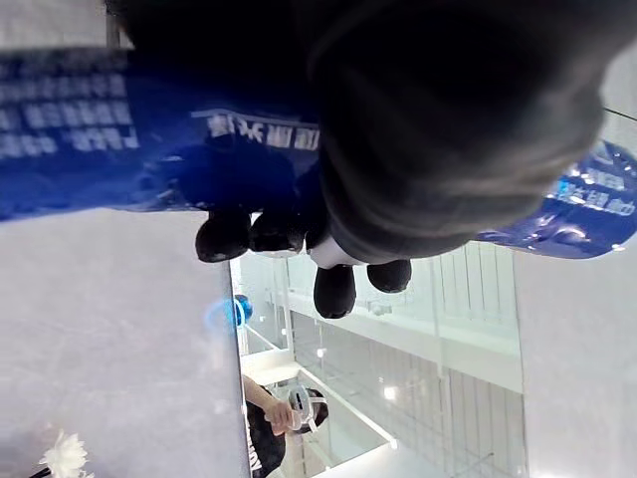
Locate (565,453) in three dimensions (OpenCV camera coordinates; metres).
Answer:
(0.484, 0.412, 0.613)

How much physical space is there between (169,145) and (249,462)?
0.417 meters

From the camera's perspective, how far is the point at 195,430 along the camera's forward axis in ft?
1.124

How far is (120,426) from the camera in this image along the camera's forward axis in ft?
1.011

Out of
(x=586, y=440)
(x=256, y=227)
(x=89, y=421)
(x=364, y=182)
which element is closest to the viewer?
(x=364, y=182)

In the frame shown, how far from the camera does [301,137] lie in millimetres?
80

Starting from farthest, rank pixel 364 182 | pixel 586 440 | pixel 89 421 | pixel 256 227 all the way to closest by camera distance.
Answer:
pixel 586 440 → pixel 89 421 → pixel 256 227 → pixel 364 182

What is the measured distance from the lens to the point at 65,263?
29.1 cm

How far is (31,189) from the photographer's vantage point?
68 millimetres

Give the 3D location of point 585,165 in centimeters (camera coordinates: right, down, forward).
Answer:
(9.1, -3.0, 10.6)

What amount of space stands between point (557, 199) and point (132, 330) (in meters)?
0.366

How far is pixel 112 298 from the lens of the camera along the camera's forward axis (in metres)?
0.309

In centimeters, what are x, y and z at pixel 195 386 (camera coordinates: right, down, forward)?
(-14.9, 15.5, 34.4)

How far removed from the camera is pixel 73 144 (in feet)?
0.210

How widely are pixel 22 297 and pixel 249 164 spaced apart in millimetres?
329

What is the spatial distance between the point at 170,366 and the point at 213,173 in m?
0.325

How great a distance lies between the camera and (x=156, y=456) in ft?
1.059

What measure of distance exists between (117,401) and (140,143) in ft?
1.124

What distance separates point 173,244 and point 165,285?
0.045m

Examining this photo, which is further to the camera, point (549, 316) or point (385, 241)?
point (549, 316)

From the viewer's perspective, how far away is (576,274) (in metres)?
0.569

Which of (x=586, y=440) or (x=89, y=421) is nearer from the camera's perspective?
(x=89, y=421)

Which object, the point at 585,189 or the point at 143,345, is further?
the point at 143,345
